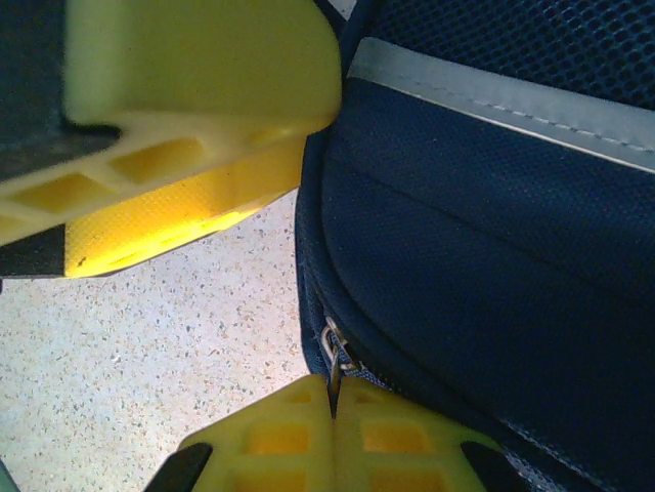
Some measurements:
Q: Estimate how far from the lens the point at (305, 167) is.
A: Looks like 10.1cm.
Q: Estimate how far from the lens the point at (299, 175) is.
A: Looks like 10.1cm.
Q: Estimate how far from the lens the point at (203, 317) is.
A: Looks like 25.0cm.
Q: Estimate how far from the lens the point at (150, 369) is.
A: Looks like 26.4cm.
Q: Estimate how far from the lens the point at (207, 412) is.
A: Looks like 23.9cm.
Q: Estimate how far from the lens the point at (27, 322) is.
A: Looks like 33.3cm.
